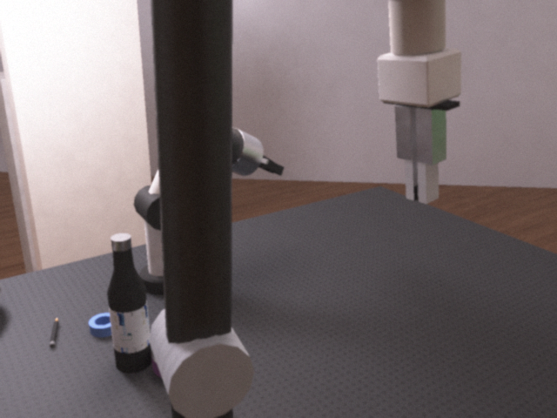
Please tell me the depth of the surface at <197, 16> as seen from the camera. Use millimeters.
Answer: Approximately 465mm
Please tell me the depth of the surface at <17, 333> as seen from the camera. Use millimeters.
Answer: Approximately 1006mm
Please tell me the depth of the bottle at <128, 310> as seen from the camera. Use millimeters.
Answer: Approximately 862mm
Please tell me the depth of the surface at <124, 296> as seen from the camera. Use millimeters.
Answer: Approximately 854mm
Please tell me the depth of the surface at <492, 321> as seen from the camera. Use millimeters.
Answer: Approximately 1055mm
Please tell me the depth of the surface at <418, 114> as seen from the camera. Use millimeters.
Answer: Approximately 623mm
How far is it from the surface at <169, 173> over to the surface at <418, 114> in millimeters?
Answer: Approximately 290mm
